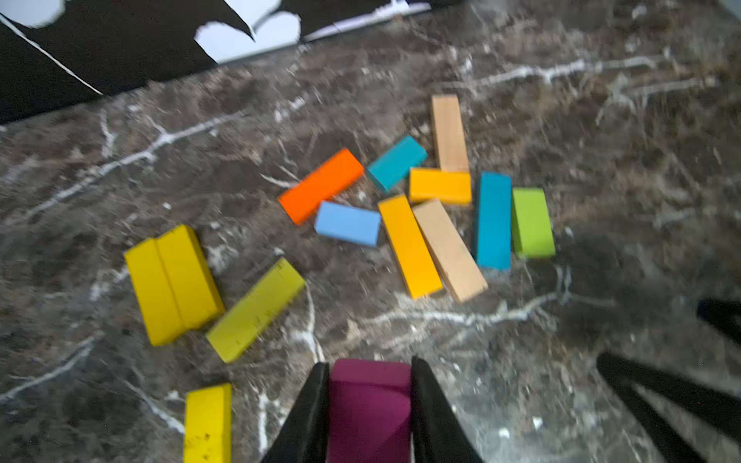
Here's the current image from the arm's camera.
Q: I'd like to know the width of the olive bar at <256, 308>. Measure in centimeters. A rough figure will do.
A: ~3 centimeters
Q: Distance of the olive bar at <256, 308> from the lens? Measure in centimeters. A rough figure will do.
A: ~23 centimeters
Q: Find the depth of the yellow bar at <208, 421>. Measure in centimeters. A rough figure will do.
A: ~20 centimeters
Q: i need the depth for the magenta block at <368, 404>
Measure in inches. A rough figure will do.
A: ~3 inches
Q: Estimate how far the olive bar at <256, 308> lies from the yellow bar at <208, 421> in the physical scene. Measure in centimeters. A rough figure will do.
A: ~8 centimeters
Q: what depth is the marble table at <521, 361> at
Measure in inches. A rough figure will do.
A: ~9 inches
